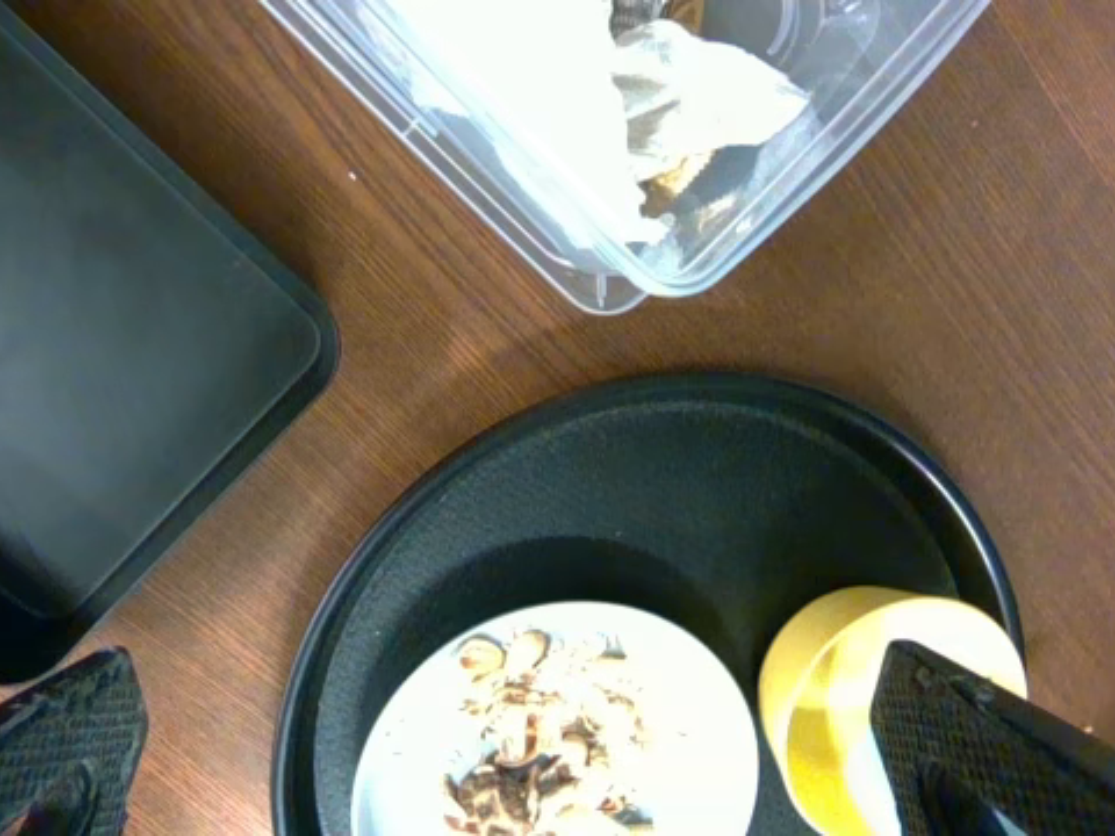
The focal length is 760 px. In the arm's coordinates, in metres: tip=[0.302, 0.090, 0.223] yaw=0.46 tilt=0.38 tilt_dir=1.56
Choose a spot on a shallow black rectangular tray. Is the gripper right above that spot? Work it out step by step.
Shallow black rectangular tray: pixel (56, 349)
Where the gripper would land: (417, 434)
Error right in the image ≈ -0.140 m
Error up in the image ≈ 0.037 m
Image right, in the arm's axes = (cos(yaw), sin(yaw)) = (cos(0.46), sin(0.46)) = (0.896, 0.444)
Image up, in the arm's axes = (-sin(yaw), cos(yaw)) = (-0.444, 0.896)
Move = error right · image right + error up · image up = -0.140 · (0.896, 0.444) + 0.037 · (-0.444, 0.896) = (-0.142, -0.029) m
Target = tip + move = (0.302, 0.090) + (-0.142, -0.029) = (0.160, 0.061) m
Length of the move = √((-0.142)² + (-0.029)²) = 0.145 m
Lined up (within 0.02 m)? 0.145 ≥ 0.02, so no
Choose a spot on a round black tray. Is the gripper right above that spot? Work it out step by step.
Round black tray: pixel (702, 498)
Where the gripper would land: (417, 434)
Error right in the image ≈ 0.130 m
Error up in the image ≈ -0.031 m
Image right, in the arm's axes = (cos(yaw), sin(yaw)) = (cos(0.46), sin(0.46)) = (0.896, 0.444)
Image up, in the arm's axes = (-sin(yaw), cos(yaw)) = (-0.444, 0.896)
Move = error right · image right + error up · image up = 0.130 · (0.896, 0.444) + (-0.031) · (-0.444, 0.896) = (0.130, 0.030) m
Target = tip + move = (0.302, 0.090) + (0.130, 0.030) = (0.432, 0.120) m
Length of the move = √(0.130² + 0.030²) = 0.133 m
Lined up (within 0.02 m)? 0.133 ≥ 0.02, so no
